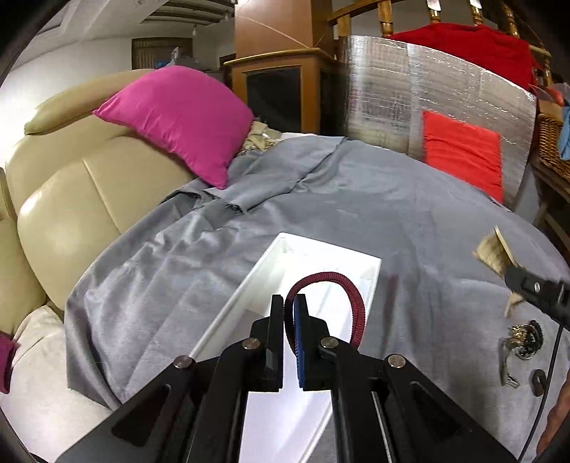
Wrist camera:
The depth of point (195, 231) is 0.394 m.
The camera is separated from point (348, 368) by 0.064 m.
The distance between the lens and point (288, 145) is 0.576 m.
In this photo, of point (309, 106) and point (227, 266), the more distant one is point (309, 106).
